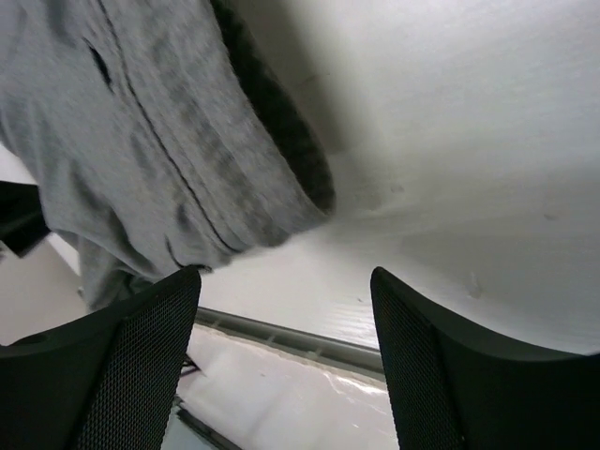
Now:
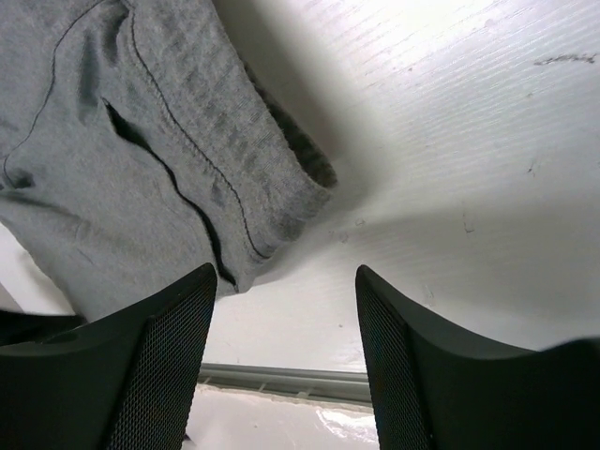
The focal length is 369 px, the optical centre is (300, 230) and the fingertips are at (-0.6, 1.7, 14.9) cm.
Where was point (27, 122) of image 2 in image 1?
[7, 47]
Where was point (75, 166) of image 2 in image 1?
[62, 106]
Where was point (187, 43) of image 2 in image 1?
out of view
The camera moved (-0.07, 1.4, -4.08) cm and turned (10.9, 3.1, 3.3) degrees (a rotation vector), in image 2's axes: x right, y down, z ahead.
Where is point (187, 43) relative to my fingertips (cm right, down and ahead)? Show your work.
In image 1: out of view, so can't triangulate
Depth ≈ 14.4 cm
Right of the camera = (x − centre x) × depth ÷ focal length = (187 − 300) × 14.4 ÷ 369 = -4.4 cm
Down from the camera = (y − centre y) × depth ÷ focal length = (43 − 230) × 14.4 ÷ 369 = -7.3 cm
Offset = (right, down, depth) − fingertips = (-4.4, -7.3, 14.4) − (-0.6, 1.7, 14.9) = (-3.8, -9.0, -0.5) cm
Would the fingertips close on that exact spot? no
